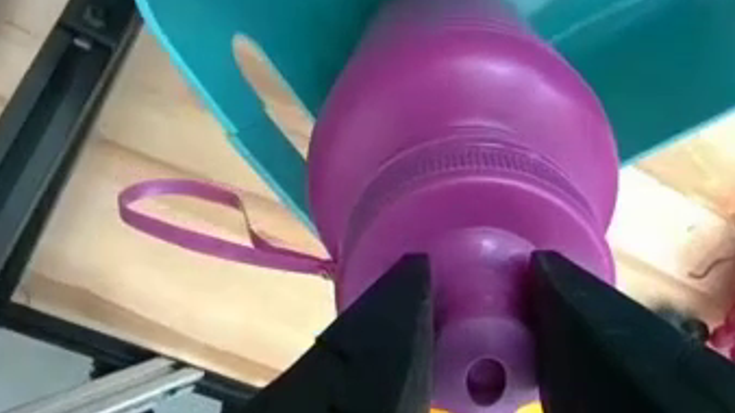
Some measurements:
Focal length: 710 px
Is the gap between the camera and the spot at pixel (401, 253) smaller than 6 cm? no
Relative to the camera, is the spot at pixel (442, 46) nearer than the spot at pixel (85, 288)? yes
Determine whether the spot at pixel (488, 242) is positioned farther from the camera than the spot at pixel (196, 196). no
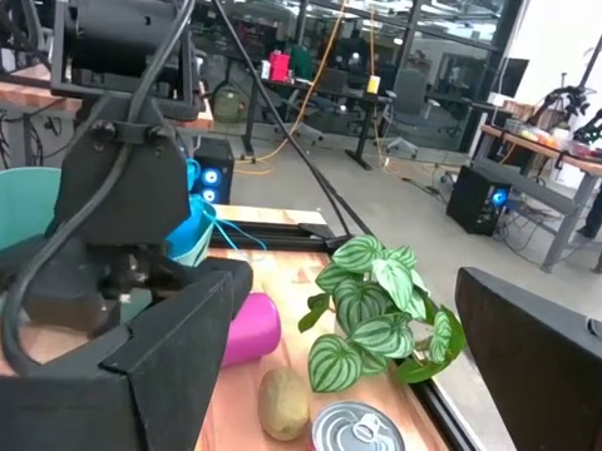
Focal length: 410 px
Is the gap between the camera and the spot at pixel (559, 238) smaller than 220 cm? no
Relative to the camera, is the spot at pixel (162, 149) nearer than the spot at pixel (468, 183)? yes
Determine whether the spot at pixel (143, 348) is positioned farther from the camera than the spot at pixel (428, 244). no
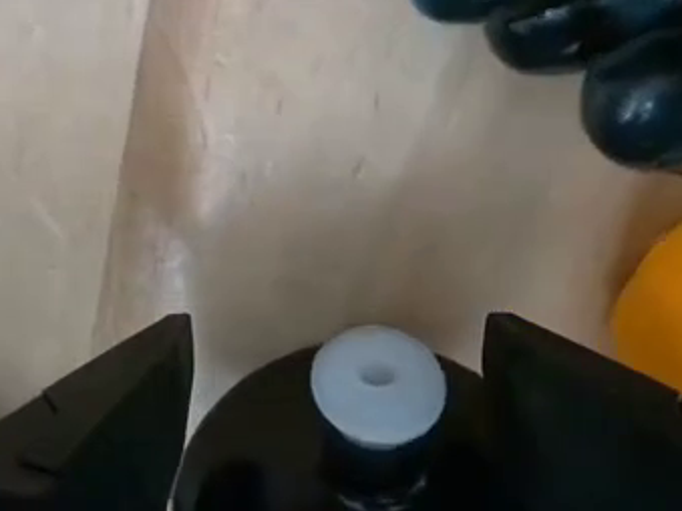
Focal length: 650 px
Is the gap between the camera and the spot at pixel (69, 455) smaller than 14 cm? yes
